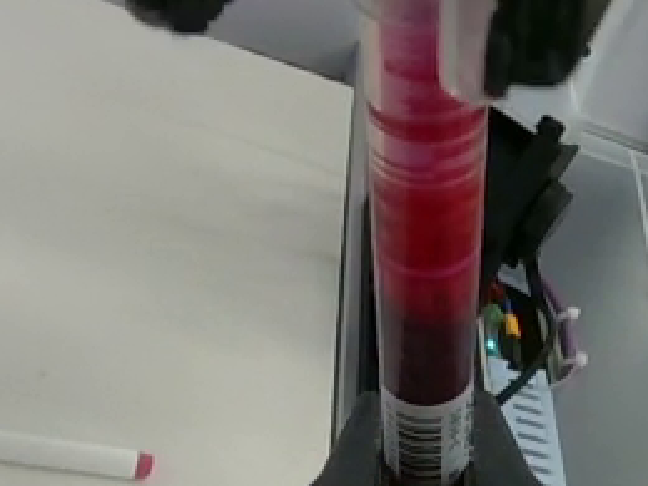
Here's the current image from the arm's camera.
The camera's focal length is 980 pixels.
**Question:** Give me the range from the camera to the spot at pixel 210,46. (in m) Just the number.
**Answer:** 0.736

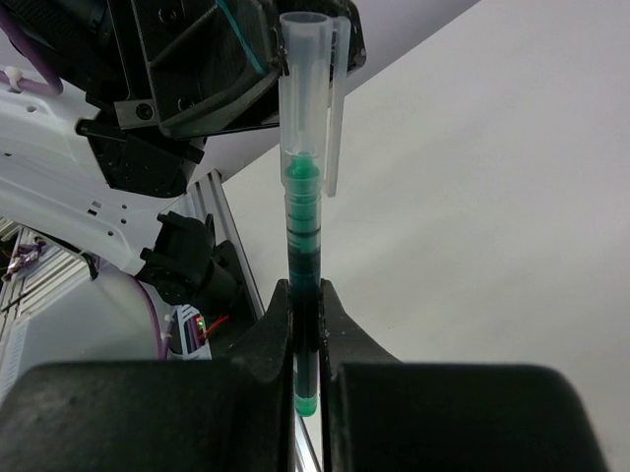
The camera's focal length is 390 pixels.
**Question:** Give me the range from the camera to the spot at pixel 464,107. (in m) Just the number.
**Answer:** 0.532

